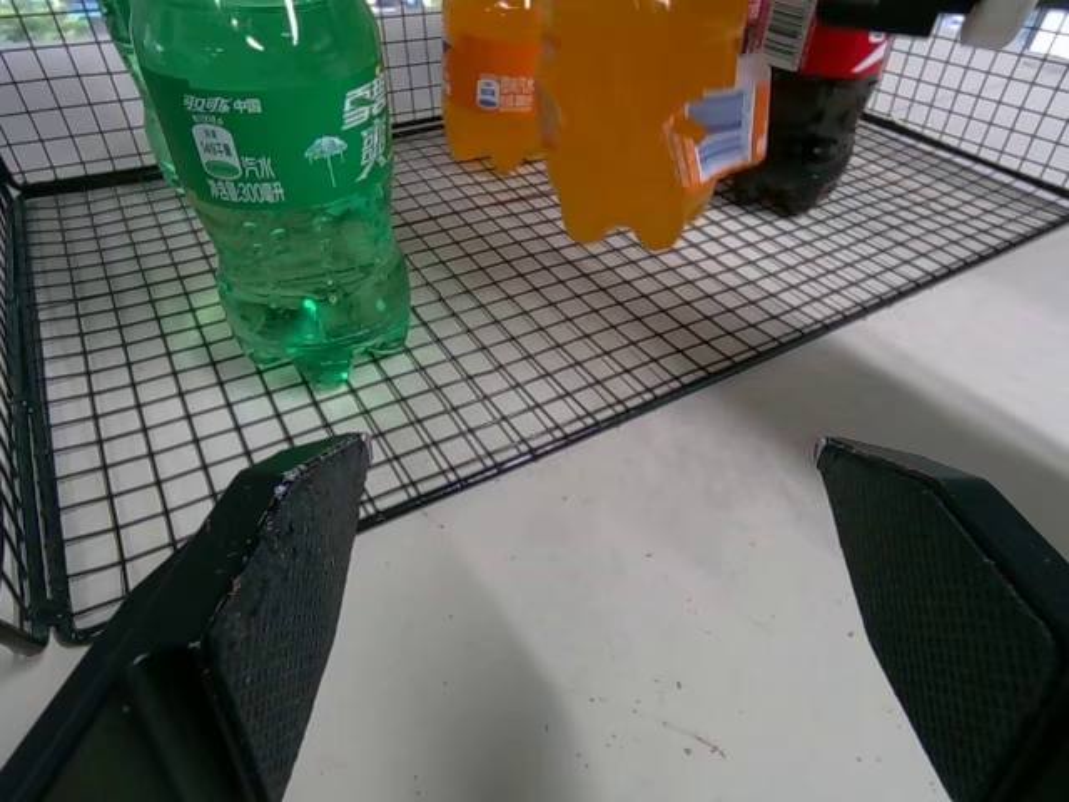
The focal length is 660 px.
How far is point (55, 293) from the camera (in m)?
0.263
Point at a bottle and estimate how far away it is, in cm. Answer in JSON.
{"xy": [269, 87], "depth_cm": 16.0}
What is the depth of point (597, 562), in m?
0.177
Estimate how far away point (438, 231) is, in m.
0.311
